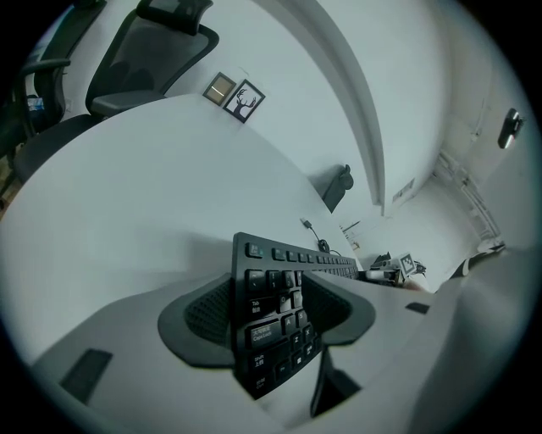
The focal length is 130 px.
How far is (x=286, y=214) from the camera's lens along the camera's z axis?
280 millimetres

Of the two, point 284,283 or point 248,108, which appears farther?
point 248,108

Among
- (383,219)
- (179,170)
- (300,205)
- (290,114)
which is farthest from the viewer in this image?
(383,219)

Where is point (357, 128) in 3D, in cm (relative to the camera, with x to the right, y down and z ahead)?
(70.9, -70.8, 80.3)

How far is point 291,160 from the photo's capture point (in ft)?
3.047

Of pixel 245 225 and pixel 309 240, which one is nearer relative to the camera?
pixel 245 225

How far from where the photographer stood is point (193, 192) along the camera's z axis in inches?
5.05

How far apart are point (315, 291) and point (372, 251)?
2896 mm

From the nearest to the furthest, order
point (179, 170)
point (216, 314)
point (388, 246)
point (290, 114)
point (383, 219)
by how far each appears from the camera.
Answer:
point (216, 314)
point (179, 170)
point (290, 114)
point (388, 246)
point (383, 219)

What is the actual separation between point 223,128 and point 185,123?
16.9cm

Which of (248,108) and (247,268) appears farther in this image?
(248,108)

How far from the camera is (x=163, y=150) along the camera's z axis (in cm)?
12.4

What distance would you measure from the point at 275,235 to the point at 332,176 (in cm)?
120.9

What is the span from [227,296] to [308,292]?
0.194ft

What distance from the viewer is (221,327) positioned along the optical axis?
6.5 cm

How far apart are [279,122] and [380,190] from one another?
5.633ft

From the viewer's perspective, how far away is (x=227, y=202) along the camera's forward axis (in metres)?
0.162

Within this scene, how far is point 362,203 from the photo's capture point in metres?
1.694

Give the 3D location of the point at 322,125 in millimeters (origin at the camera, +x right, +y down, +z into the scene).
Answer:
(364, -630, 759)

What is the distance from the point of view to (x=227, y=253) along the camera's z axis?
11.9 centimetres

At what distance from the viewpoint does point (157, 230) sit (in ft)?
0.263

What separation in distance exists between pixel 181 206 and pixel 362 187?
1.836 metres

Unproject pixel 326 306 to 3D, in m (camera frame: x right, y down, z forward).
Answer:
(0.034, 0.055, 0.064)
